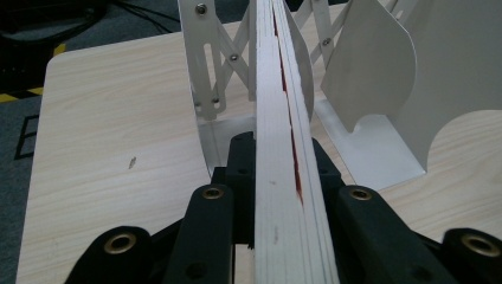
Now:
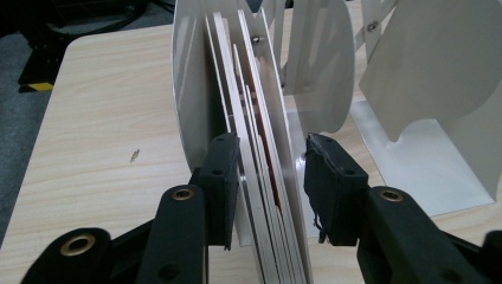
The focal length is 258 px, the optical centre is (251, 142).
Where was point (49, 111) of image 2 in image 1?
[41, 129]
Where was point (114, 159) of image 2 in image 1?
[113, 167]
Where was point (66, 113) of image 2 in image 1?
[59, 128]
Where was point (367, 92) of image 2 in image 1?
[327, 92]
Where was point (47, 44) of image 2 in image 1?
[2, 53]
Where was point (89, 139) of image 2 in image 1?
[86, 151]
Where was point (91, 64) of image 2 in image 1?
[76, 80]
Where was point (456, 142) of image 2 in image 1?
[398, 129]
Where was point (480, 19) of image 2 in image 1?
[397, 44]
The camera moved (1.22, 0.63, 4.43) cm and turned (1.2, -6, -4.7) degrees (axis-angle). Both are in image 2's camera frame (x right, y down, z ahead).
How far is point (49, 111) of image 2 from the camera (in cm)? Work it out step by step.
In image 1: (41, 129)
Lens distortion: small
Corrected for the turn = (41, 129) rotated by (-1.2, 6, 4.7) degrees = (84, 120)
Shift in x = 84 − 49 = 35 px
Pixels from centre = 84 − 251 = -167 px
Depth = (focal length × move right − pixels from centre × move ahead) ÷ shift = (258 × 1.22 − (-167) × 4.43) ÷ 35 = (314.76 − (-739.81)) ÷ 35 = 1054.57 ÷ 35 = 30.1 cm
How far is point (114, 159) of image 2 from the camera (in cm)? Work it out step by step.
In image 1: (113, 167)
Lens distortion: small
Corrected for the turn = (113, 167) rotated by (-1.2, 6, 4.7) degrees = (144, 161)
Shift in x = 144 − 114 = 30 px
Pixels from centre = 144 − 251 = -107 px
Depth = (focal length × move right − pixels from centre × move ahead) ÷ shift = (258 × 1.22 − (-107) × 4.43) ÷ 30 = (314.76 − (-474.01)) ÷ 30 = 788.77 ÷ 30 = 26.3 cm
